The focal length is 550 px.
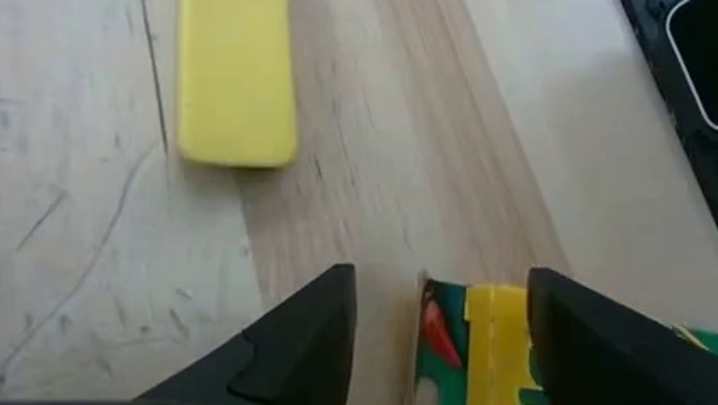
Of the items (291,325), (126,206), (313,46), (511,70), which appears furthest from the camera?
(511,70)

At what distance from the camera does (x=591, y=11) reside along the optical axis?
16.8 cm

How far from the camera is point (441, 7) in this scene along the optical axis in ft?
0.471

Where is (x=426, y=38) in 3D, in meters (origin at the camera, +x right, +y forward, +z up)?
(0.017, 0.139, 0.042)

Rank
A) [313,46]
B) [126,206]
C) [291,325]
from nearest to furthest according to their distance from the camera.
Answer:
1. [291,325]
2. [126,206]
3. [313,46]

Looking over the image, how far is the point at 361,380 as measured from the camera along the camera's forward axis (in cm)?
10.8

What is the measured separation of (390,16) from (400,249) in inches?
2.32

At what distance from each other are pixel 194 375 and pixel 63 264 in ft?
0.138

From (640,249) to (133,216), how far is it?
12.6cm

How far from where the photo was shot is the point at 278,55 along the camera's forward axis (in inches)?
4.37

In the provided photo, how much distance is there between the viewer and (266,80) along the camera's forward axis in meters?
0.109

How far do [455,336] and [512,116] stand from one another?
2.49 inches

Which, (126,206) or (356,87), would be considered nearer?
(126,206)

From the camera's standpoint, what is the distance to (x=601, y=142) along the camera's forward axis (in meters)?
0.153

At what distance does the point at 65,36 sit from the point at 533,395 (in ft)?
0.363

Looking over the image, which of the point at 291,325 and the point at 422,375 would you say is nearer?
the point at 291,325

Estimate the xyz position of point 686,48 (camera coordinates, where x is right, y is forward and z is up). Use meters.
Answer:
(0.099, 0.159, 0.047)

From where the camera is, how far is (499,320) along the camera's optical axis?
4.24 inches

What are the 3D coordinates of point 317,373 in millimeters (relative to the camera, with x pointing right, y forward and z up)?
(-6, 77, -23)

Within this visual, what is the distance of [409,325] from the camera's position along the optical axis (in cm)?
11.5

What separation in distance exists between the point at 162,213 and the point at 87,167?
0.049ft

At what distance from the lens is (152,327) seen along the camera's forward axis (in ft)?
0.317

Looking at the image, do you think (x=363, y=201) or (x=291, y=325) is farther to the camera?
(x=363, y=201)
